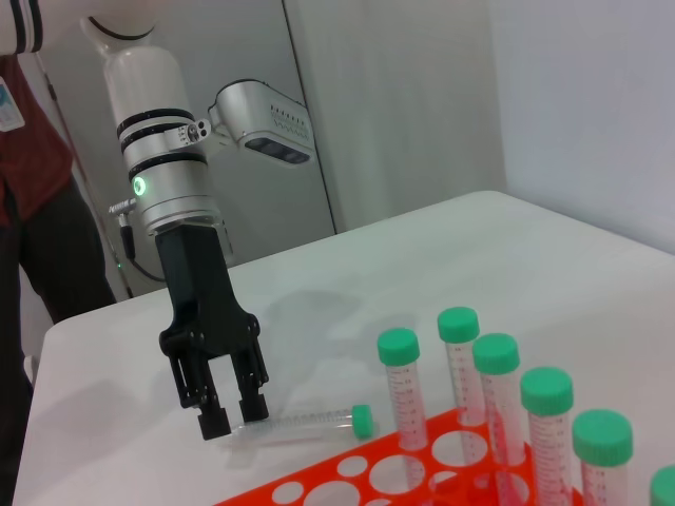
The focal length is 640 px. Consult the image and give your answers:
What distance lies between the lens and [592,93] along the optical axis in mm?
661

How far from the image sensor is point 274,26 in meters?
2.013

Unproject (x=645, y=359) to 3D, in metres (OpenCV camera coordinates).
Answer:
(0.225, 0.078, 0.482)

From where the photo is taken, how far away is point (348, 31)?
64.98 inches

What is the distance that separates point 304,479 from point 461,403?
92mm

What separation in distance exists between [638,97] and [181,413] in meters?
0.504

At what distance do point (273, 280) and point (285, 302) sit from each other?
0.064 meters

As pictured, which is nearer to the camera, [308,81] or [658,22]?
[658,22]

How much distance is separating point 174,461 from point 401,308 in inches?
10.08

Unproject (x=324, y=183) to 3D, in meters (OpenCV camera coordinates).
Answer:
(-0.072, -0.251, 2.223)

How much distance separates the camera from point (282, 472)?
17.44 inches

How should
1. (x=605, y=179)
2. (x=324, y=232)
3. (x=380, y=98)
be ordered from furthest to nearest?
(x=324, y=232)
(x=380, y=98)
(x=605, y=179)

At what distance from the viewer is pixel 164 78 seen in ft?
1.567

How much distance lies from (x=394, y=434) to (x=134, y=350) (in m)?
0.385

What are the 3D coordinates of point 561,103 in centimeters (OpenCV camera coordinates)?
(23.8, -16.8, 70.9)

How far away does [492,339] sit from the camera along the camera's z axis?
29.2 centimetres

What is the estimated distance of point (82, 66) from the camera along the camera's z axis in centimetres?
185.3

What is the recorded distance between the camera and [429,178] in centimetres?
149.5

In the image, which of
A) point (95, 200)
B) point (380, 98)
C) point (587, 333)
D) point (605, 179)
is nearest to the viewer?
point (587, 333)

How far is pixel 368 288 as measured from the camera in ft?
2.236

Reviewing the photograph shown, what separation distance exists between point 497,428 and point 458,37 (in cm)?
104.3

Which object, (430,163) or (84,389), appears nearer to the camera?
(84,389)

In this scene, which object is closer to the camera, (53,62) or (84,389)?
(84,389)
